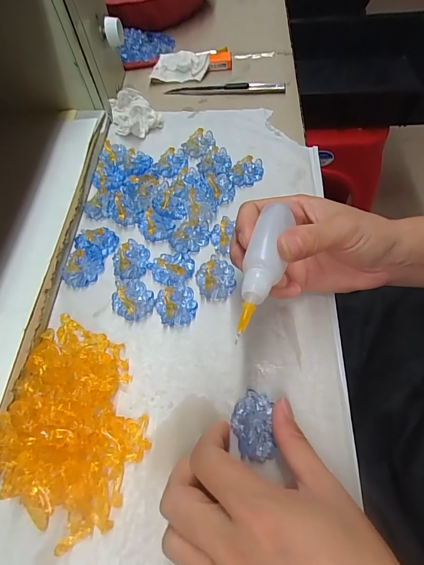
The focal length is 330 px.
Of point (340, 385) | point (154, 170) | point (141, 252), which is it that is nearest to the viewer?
point (340, 385)

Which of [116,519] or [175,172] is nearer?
[116,519]

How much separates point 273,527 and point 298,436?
5.3 cm

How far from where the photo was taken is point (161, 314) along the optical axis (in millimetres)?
252

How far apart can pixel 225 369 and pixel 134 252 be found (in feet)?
0.411

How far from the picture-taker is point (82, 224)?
309mm

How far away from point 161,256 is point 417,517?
27.4 centimetres

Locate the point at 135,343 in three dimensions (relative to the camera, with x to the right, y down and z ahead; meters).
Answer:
(-0.057, 0.045, 0.244)

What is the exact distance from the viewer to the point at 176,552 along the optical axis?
0.158 meters

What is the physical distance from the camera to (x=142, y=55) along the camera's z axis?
1.427ft

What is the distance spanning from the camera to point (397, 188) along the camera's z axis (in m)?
1.472

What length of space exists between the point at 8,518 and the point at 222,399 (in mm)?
142

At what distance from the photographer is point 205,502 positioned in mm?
162

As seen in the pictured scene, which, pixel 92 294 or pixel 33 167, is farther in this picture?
pixel 33 167

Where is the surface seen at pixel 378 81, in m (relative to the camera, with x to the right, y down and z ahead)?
(0.436, -0.528, 0.872)

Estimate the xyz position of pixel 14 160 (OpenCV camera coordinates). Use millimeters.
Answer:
(-238, -146, 400)

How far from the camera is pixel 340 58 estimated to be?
79.3 centimetres

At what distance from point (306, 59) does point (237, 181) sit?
68.0 cm

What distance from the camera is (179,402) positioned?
22.1cm

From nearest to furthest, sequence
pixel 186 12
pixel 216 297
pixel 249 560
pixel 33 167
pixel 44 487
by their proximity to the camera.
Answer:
pixel 249 560 → pixel 44 487 → pixel 216 297 → pixel 33 167 → pixel 186 12

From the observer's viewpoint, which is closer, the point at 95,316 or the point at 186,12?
the point at 95,316

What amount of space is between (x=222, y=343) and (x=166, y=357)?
0.041 meters

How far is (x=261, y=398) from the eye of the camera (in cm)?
21.7
